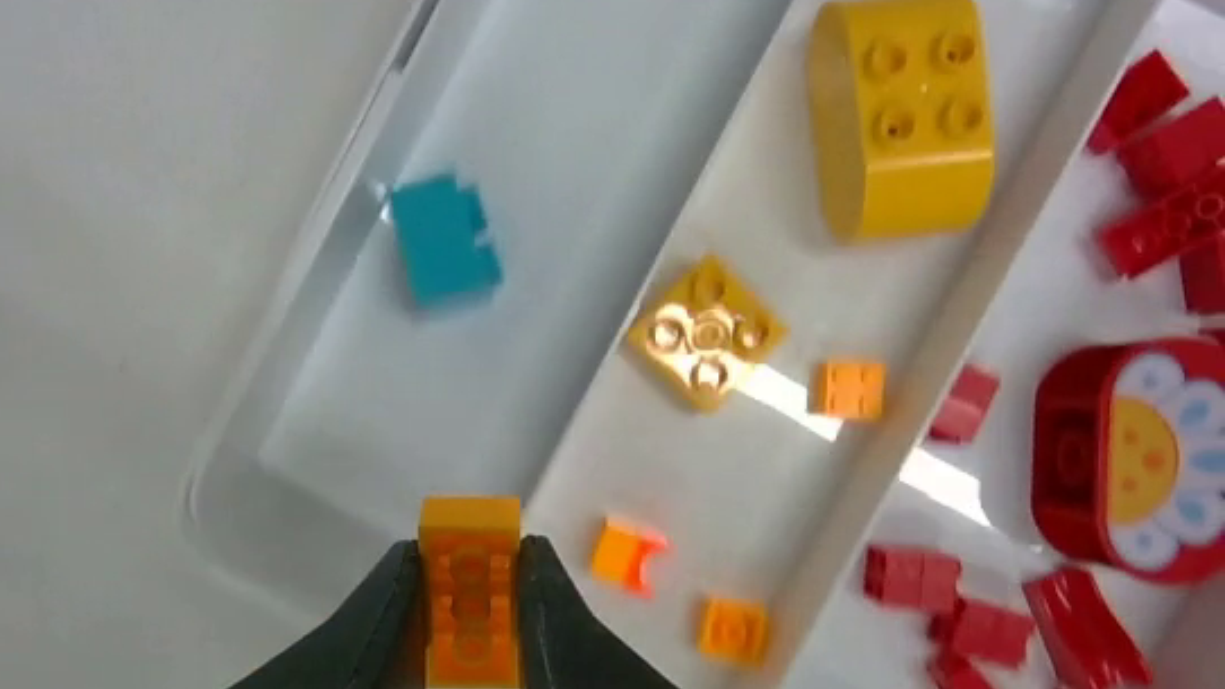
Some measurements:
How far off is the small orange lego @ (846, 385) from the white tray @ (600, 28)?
12.4 centimetres.

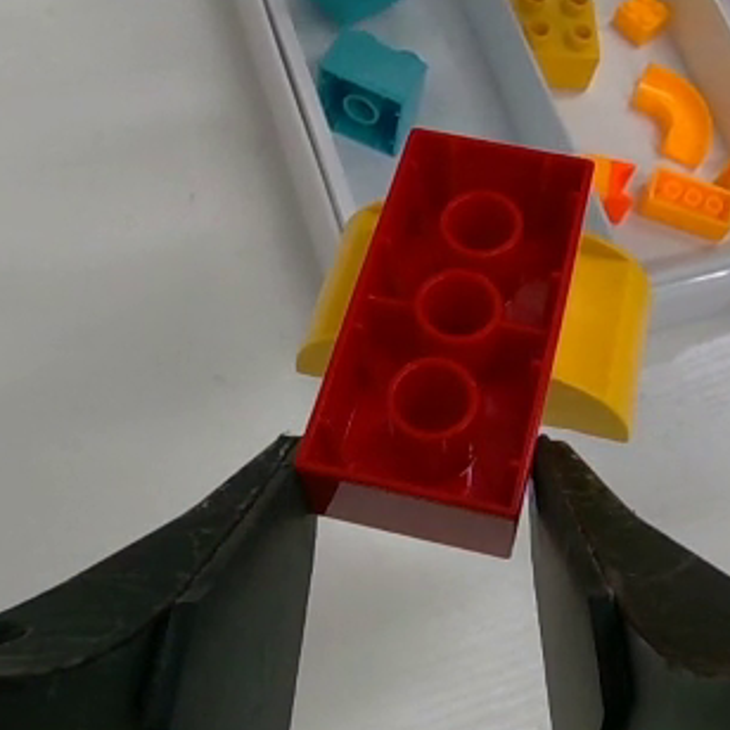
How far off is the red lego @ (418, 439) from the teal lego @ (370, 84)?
20.0 centimetres.

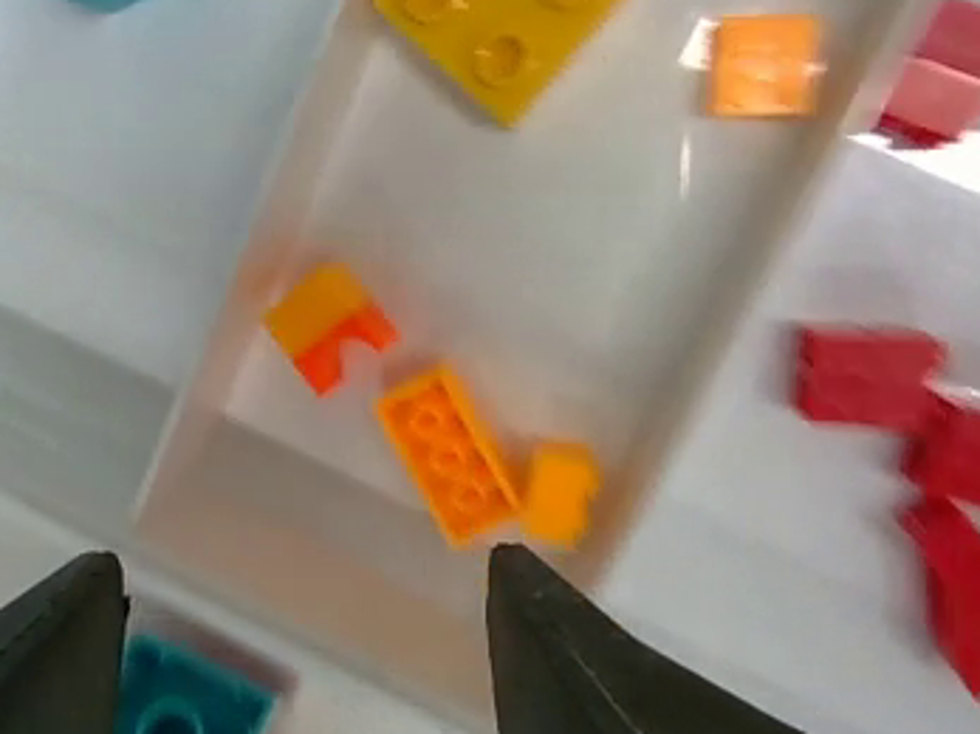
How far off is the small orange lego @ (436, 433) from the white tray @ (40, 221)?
9.2 centimetres.

